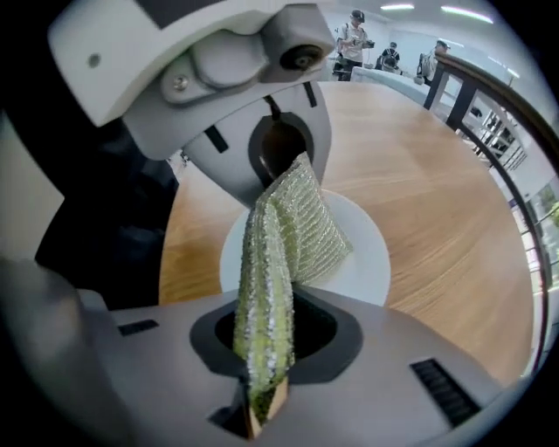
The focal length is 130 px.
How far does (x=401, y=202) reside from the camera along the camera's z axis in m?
0.140

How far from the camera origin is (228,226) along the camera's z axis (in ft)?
0.574

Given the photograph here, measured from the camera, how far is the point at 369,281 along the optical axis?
0.348ft

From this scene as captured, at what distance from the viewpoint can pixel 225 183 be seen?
81 millimetres

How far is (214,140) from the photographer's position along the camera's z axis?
0.064m

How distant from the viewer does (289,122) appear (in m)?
0.077

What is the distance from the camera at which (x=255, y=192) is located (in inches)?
3.64

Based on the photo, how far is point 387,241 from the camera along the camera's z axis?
12.6 centimetres
